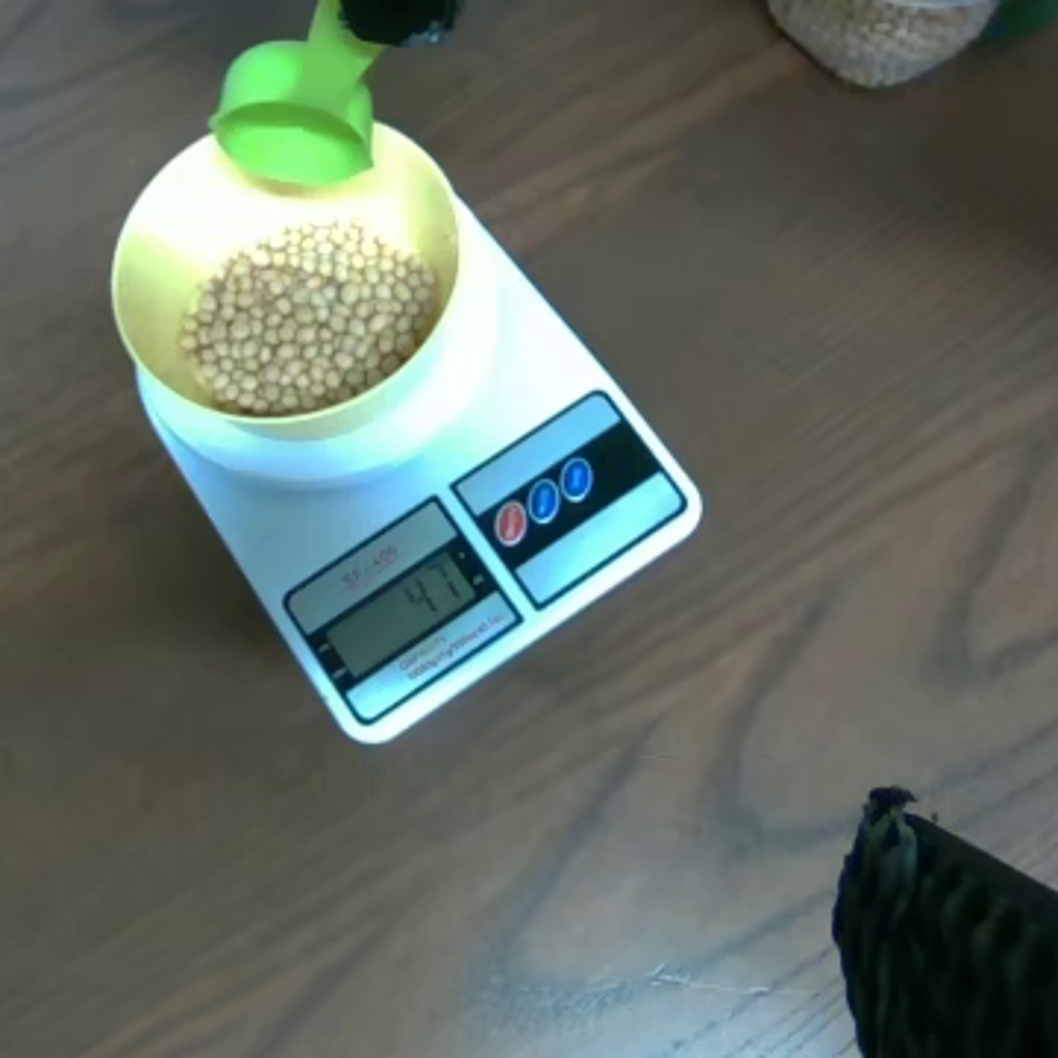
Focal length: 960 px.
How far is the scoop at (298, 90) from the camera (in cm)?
26.7
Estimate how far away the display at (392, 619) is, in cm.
34.2
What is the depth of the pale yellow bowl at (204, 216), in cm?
32.7
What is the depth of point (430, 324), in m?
0.340
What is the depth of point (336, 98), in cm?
25.6
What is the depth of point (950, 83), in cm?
40.3
